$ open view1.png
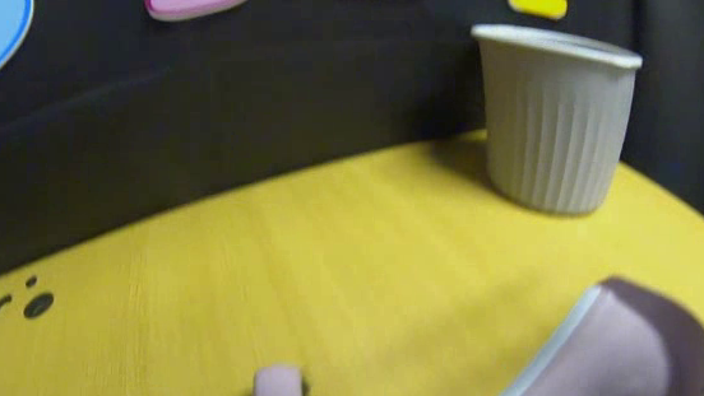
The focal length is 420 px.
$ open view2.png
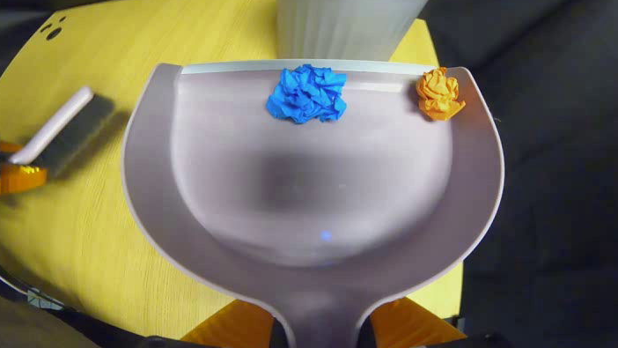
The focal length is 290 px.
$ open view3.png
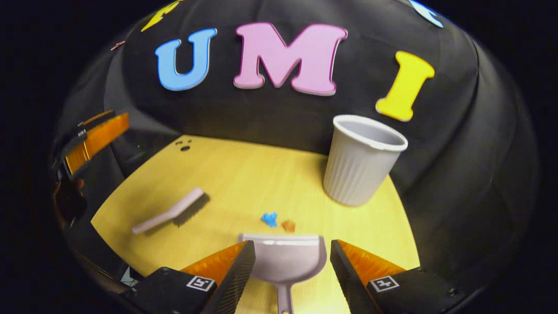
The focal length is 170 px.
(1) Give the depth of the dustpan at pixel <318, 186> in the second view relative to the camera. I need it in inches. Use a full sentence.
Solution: The estimated depth of the dustpan at pixel <318, 186> in the second view from the camera is 6.6 inches.
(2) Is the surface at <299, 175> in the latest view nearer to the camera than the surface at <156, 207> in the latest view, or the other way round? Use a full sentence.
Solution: Between the surface at <156, 207> in the latest view and the surface at <299, 175> in the latest view, the one that comes first in depth is the surface at <156, 207> in the latest view.
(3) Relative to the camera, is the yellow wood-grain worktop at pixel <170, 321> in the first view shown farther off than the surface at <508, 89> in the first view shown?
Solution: no
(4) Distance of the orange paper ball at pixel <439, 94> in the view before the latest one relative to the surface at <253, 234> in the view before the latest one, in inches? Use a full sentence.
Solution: From the surface at <253, 234> in the view before the latest one to the orange paper ball at pixel <439, 94> in the view before the latest one it is 5.9 inches.
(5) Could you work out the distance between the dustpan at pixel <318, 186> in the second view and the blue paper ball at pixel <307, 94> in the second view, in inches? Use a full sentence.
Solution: Going straight from the dustpan at pixel <318, 186> in the second view to the blue paper ball at pixel <307, 94> in the second view covers 2.5 inches.
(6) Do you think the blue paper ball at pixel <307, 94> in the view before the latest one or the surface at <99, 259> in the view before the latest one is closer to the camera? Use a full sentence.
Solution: The blue paper ball at pixel <307, 94> in the view before the latest one and the surface at <99, 259> in the view before the latest one differ in depth, and the closer of them is the blue paper ball at pixel <307, 94> in the view before the latest one.
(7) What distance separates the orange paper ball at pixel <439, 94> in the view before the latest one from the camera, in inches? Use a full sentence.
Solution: The photo places the orange paper ball at pixel <439, 94> in the view before the latest one at a depth of 6.2 inches.
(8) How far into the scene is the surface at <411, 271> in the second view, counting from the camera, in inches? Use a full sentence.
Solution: The surface at <411, 271> in the second view is at a depth of 4.8 inches.
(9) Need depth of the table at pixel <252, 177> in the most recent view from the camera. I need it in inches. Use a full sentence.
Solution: From the lens, the table at pixel <252, 177> in the most recent view is about 21.7 inches away.
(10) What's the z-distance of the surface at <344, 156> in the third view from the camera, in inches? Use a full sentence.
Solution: The depth of the surface at <344, 156> in the third view is 15.0 inches.
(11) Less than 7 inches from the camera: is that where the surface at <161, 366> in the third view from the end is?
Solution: no
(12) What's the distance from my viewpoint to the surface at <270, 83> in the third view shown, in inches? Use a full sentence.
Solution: The z-distance from the camera to the surface at <270, 83> in the third view shown is 20.9 inches.
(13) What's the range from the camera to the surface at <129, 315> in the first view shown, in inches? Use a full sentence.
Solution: The photo places the surface at <129, 315> in the first view shown at a depth of 13.2 inches.
